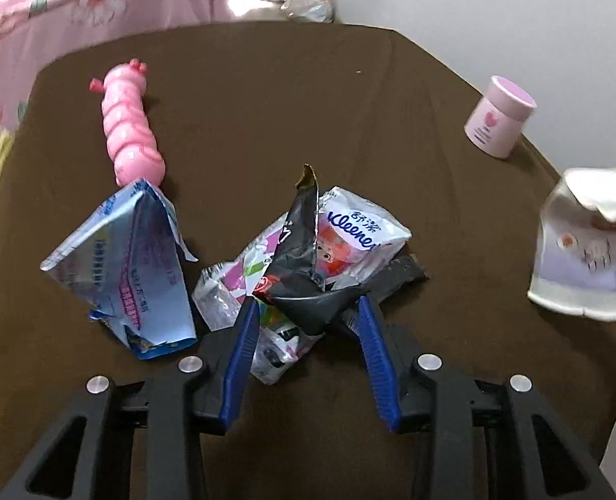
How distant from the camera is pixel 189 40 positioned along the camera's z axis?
29.1 centimetres

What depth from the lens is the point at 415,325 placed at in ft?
0.494

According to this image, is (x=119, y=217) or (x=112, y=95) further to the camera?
(x=112, y=95)

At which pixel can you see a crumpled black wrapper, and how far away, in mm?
(305, 272), 121 mm

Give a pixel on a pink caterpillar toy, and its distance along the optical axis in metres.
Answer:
(131, 131), 0.155 metres

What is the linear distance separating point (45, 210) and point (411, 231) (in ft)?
0.766

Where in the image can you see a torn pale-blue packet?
(136, 269)

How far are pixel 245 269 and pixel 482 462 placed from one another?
148mm

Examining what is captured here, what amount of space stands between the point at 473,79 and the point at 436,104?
0.695m

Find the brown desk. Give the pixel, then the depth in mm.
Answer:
(259, 108), 227 mm

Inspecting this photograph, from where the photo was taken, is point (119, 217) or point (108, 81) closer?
point (119, 217)

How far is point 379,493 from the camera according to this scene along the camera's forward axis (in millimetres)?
103

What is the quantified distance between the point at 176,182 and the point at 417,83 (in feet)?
0.934

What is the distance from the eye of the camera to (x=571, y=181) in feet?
0.392

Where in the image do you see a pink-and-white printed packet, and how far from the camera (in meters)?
(238, 279), 0.130 meters

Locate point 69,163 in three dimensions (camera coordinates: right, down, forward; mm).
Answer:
(-170, -58, 169)

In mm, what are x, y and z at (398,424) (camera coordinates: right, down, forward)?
(22, 43, 66)

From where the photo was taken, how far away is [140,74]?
7.61 inches

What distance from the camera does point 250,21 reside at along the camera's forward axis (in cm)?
34.3

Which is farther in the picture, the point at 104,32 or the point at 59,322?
the point at 104,32

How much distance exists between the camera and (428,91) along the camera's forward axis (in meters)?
0.299

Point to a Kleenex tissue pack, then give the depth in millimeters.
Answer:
[358,239], 150 millimeters

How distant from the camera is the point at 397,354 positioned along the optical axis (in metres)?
0.084
